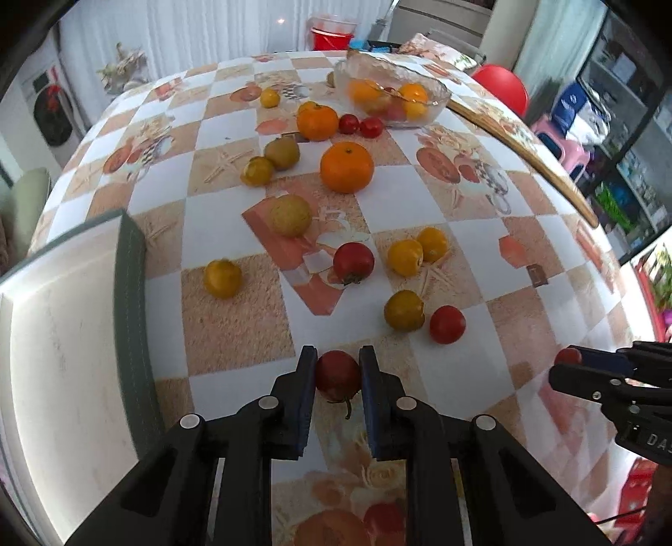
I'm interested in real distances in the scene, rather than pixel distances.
(1) What distance separates the spot at (546, 237) from the spot at (443, 161)?
Solution: 0.131m.
(2) What's the range from the camera to the spot at (339, 348)?
Solution: 0.137m.
(3) camera to the spot at (247, 415) distance pls
Solution: 0.072m.
(4) Please tell me the depth of the spot at (192, 139) as seen from the camera.
Solution: 0.201m.
(5) The spot at (464, 207) — depth?
Solution: 0.192m.
(6) What's the depth to the spot at (402, 224)?
Solution: 0.177m.
(7) The spot at (192, 139) is how far from the spot at (402, 224)?
Solution: 0.222m.
